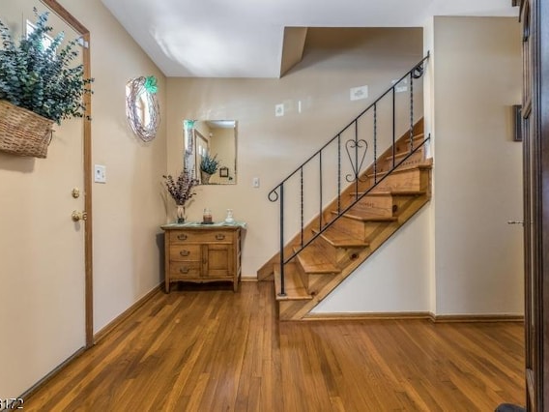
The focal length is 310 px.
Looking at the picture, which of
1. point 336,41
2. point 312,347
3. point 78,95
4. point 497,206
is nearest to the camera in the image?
point 78,95

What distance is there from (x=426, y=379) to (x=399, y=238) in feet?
3.63

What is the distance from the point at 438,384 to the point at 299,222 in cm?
232

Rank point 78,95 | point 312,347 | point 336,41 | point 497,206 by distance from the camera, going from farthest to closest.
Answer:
point 336,41 → point 497,206 → point 312,347 → point 78,95

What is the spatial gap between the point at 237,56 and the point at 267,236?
2017 millimetres

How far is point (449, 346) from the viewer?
6.77ft

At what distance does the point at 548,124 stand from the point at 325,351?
1739mm

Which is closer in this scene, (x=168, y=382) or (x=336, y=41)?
(x=168, y=382)

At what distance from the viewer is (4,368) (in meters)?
1.44

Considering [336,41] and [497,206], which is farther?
[336,41]

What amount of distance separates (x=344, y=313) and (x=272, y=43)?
251cm

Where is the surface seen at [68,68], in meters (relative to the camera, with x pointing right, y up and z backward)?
(-1.24, 0.83, -1.86)

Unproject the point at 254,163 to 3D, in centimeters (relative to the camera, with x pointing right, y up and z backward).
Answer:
(-24, 51, -376)

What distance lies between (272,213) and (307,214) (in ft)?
1.44

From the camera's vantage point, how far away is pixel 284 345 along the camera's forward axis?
209cm

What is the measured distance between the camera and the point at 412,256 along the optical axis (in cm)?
253

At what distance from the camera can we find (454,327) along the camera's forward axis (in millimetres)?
2368

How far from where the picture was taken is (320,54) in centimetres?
372

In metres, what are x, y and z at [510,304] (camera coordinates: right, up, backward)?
(1.92, -0.80, -2.46)

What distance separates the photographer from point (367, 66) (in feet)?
12.2

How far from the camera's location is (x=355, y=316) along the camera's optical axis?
2523 mm

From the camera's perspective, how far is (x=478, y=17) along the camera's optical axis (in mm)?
2478

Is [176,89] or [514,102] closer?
[514,102]
